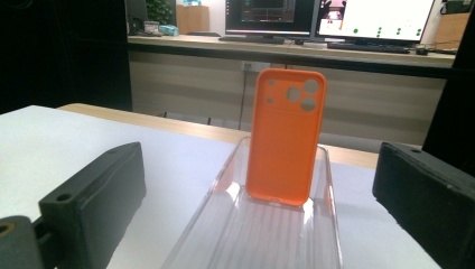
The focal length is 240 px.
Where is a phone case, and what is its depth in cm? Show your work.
Pixel: (286, 136)
Edge pixels: (276, 201), (293, 69)
Span in pixels = √((293 - 276)² + (201 - 69)²) = 133 px
Physical span ≈ 15.4 cm
Distance = focal length · physical span / span in pixels = 240 · 15.4 / 133 = 27.8 cm
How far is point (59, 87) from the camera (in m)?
1.355
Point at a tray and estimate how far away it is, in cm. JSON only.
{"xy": [263, 235], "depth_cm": 24.7}
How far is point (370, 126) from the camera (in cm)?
141.2
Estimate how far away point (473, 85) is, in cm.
91.4
